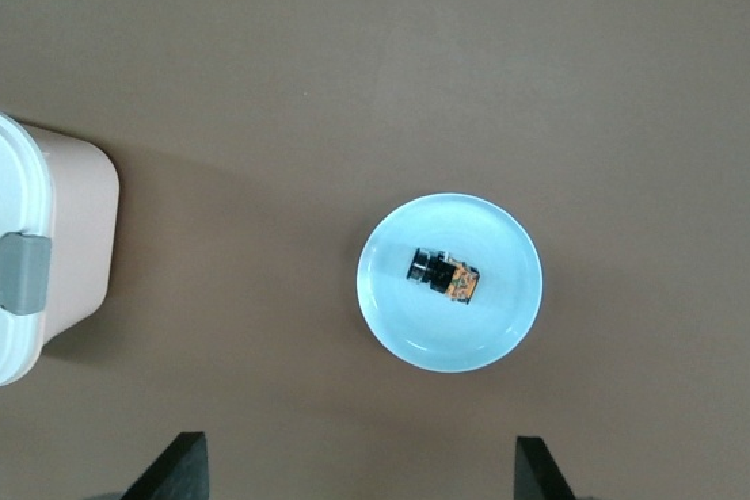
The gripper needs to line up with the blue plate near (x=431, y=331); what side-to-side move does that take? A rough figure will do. 5 cm right
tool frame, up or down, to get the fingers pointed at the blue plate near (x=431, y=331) Down
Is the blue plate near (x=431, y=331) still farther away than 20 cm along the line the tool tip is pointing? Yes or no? Yes
